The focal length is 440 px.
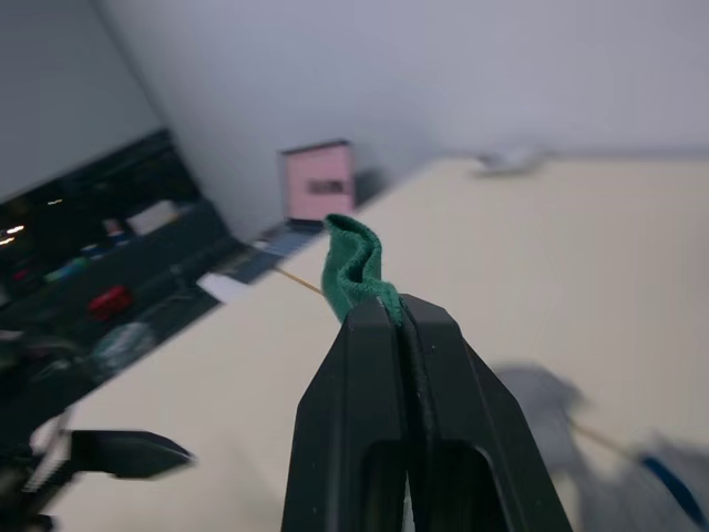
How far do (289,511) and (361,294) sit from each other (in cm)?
5.5

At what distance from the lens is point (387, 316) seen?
0.270 feet

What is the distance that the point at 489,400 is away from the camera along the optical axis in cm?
6.5

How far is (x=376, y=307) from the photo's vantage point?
8.7cm

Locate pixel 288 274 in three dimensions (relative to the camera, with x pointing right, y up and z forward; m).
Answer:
(-0.108, -0.018, 0.705)

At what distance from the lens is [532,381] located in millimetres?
350

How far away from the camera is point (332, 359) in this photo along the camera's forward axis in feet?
0.241

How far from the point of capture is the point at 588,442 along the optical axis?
29.6cm

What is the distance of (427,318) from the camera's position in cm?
8.0

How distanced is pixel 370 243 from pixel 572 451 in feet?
0.873

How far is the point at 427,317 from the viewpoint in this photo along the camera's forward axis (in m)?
0.080

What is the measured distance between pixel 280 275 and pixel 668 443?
55.0cm

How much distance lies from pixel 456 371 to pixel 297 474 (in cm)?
2.8

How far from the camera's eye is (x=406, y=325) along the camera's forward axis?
8.2 cm

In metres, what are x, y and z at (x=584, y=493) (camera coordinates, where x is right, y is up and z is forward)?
(0.145, -0.146, 0.271)

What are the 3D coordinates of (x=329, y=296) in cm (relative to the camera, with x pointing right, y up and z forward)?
(-0.7, -0.9, 12.1)
